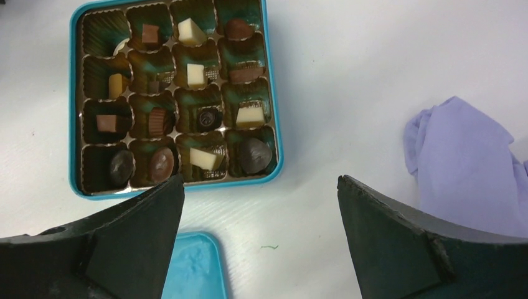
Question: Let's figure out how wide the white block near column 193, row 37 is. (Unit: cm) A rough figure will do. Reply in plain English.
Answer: Side to side, the width of the white block near column 193, row 37 is about 3 cm.

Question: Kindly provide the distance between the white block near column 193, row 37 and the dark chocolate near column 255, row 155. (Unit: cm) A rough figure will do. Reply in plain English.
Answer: Taking depth into account, the white block near column 193, row 37 and the dark chocolate near column 255, row 155 are 13 cm apart.

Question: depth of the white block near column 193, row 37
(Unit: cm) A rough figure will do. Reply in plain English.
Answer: The white block near column 193, row 37 lies at roughly 26 cm from the camera.

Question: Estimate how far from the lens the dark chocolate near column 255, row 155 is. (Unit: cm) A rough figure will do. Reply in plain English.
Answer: The dark chocolate near column 255, row 155 is at a depth of 24 cm.

